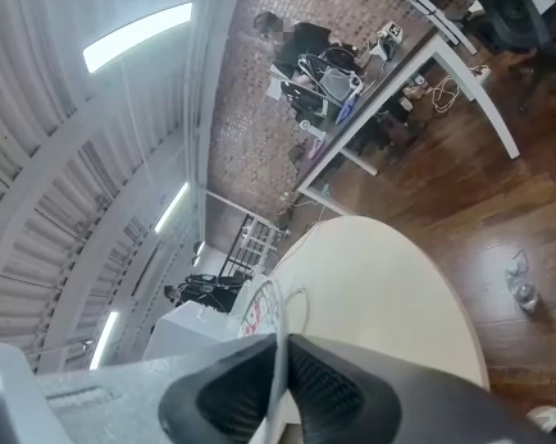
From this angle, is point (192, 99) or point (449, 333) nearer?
point (449, 333)

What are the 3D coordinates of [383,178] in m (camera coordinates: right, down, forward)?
(0.944, -0.407, 1.611)

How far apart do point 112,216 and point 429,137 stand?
3.787 m

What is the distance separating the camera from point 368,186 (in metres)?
1.811

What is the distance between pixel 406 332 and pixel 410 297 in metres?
0.041

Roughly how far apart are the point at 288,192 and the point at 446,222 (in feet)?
11.471

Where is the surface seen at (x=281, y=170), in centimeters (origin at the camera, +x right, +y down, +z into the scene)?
(6.0, -100.9, 378.5)

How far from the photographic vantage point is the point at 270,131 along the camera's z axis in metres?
3.132

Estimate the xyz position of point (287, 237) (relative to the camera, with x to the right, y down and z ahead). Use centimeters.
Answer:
(19.1, 30.2, 382.0)

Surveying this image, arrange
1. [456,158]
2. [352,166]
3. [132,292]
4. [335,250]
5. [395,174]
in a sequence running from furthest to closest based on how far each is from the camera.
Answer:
[132,292] → [352,166] → [395,174] → [456,158] → [335,250]

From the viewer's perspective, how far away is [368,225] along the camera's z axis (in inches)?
13.45

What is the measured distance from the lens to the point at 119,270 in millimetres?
3298

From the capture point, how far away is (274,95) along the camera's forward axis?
2.601 m

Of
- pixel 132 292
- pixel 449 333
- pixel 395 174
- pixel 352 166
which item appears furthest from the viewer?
pixel 132 292

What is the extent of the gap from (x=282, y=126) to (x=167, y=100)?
186.9 cm

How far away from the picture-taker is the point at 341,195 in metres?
2.320

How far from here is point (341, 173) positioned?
2.652m

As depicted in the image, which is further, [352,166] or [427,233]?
[352,166]

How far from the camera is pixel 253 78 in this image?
2477mm

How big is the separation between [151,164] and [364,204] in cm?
318.9

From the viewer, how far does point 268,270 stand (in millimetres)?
4124

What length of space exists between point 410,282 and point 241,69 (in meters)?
3.221
